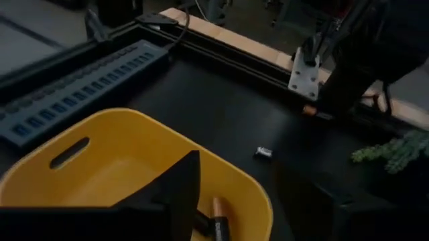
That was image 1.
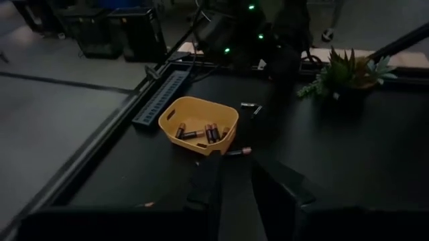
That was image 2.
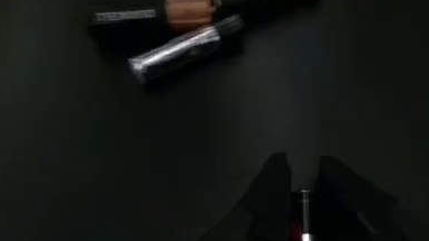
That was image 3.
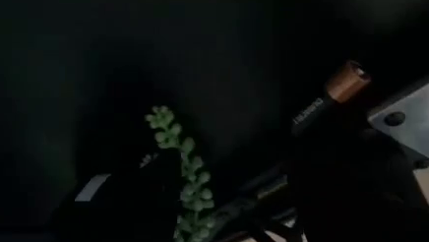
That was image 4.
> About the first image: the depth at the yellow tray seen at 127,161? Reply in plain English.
206 mm, roughly.
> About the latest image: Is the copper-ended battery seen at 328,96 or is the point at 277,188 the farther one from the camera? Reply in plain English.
The point at 277,188, I'd say.
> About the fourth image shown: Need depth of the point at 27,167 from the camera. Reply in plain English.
The camera is 227 mm from the point at 27,167.
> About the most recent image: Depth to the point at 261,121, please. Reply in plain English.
About 192 mm from the camera.
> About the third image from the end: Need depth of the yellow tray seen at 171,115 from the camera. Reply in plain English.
About 485 mm from the camera.
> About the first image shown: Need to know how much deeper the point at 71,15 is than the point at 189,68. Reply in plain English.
Estimated 1739 mm.
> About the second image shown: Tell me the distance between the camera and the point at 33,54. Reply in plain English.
Estimated at 3111 mm.
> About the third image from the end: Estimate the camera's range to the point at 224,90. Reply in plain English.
Approximately 598 mm.
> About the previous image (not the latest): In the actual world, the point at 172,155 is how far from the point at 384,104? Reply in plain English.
I get 74 mm.
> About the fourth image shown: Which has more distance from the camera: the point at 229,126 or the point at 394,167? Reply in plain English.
Probably the point at 229,126.
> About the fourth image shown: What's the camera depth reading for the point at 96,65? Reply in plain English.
Roughly 154 mm from the viewpoint.
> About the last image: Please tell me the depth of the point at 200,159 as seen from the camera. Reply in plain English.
214 mm, roughly.
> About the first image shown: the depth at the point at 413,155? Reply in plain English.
Estimated at 277 mm.
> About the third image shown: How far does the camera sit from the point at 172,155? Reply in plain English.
It's 121 mm away.
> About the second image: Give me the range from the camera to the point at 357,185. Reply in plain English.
It's roughly 369 mm from the lens.
